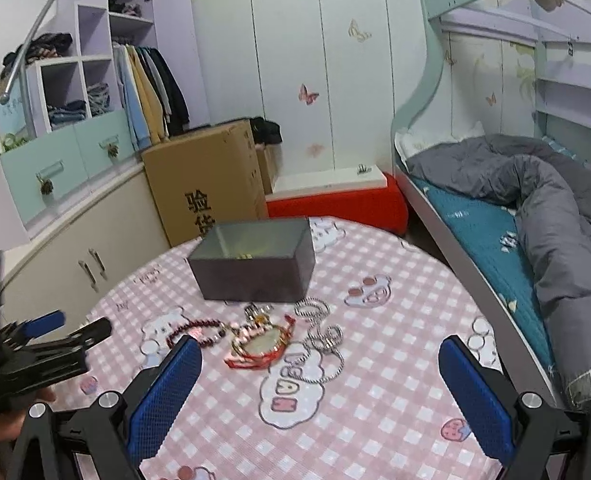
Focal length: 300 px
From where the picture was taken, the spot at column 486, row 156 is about 125 centimetres away.
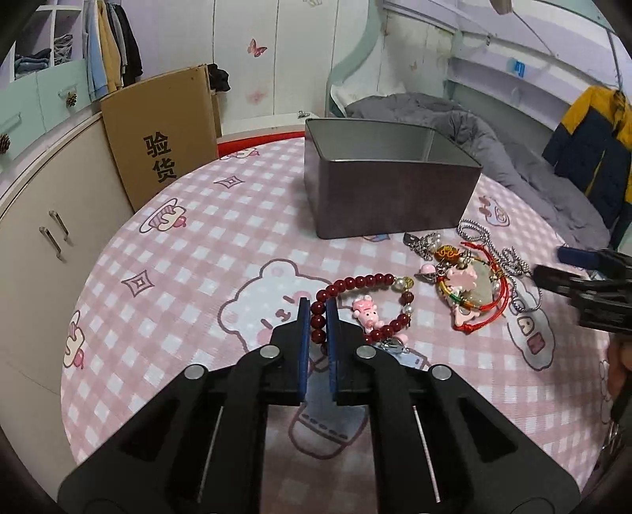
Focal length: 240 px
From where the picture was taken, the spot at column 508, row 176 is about 61 centimetres away.
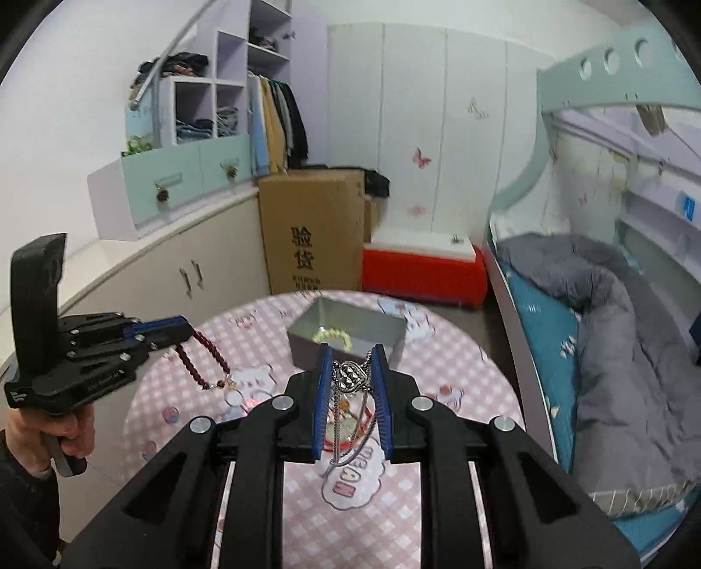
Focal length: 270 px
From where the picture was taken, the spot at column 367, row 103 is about 144 centimetres away.
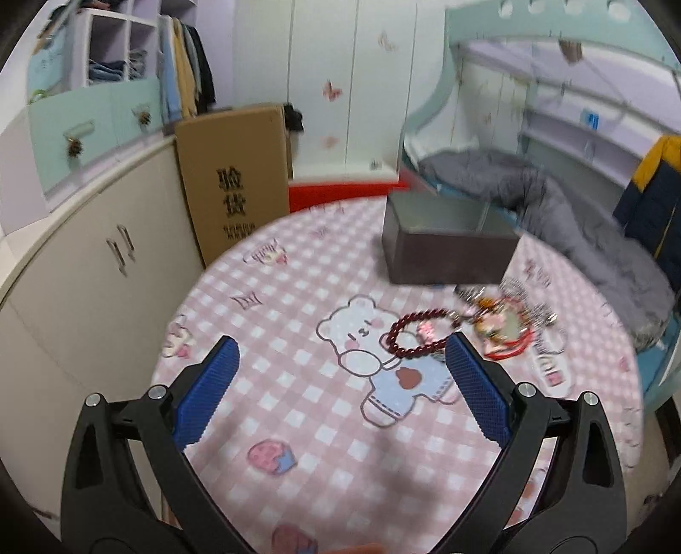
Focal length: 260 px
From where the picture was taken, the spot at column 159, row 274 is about 76 centimetres away.
